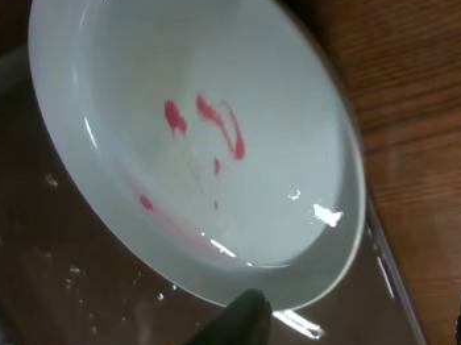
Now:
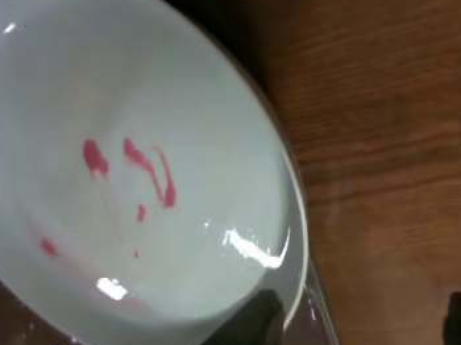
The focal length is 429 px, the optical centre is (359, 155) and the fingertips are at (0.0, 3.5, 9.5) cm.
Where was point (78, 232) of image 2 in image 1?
[167, 187]
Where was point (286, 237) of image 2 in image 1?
[344, 194]
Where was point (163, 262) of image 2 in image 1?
[240, 213]
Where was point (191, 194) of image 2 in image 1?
[259, 147]
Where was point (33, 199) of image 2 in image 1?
[130, 158]
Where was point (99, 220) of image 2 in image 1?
[183, 175]
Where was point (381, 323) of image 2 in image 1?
[444, 269]
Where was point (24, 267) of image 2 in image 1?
[130, 222]
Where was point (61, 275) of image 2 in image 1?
[158, 228]
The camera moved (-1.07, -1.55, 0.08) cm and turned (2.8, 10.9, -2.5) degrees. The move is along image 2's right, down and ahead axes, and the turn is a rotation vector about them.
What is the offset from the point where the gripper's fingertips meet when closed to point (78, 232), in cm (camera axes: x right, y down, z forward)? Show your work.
Match in image 1: (167, 187)
Lens distortion: small
Corrected for the turn = (167, 187) rotated by (-2.8, -10.9, 2.5) degrees = (55, 202)
Disparity in y = 202 − 232 = -30 px
Pixels from centre = 202 − 155 = 47 px
Depth = (focal length × move down − pixels from centre × move ahead) / disparity = (429 × (-1.55) − 47 × 0.08) / (-30) = (-664.95 − 3.76) / (-30) = -668.71 / (-30) = 22.3 cm
Right of the camera ≈ -14.8 cm
Down from the camera ≈ 4.1 cm
Offset = (right, down, depth) − fingertips = (-14.8, 4.1, 22.3) − (0.0, 3.5, 9.5) = (-14.8, 0.6, 12.8) cm
If I closed now, would that point be between the fingertips? no
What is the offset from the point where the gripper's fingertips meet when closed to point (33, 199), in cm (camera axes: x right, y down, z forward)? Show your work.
Match in image 1: (130, 158)
Lens distortion: small
Corrected for the turn = (130, 158) rotated by (-2.8, -10.9, 2.5) degrees = (11, 168)
Disparity in y = 168 − 199 = -31 px
Pixels from centre = 168 − 155 = 13 px
Depth = (focal length × move down − pixels from centre × move ahead) / disparity = (429 × (-1.55) − 13 × 0.08) / (-31) = (-664.95 − 1.04) / (-31) = -665.99 / (-31) = 21.5 cm
Right of the camera ≈ -16.6 cm
Down from the camera ≈ 2.3 cm
Offset = (right, down, depth) − fingertips = (-16.6, 2.3, 21.5) − (0.0, 3.5, 9.5) = (-16.6, -1.2, 12.0) cm
If I closed now, would that point be between the fingertips? no
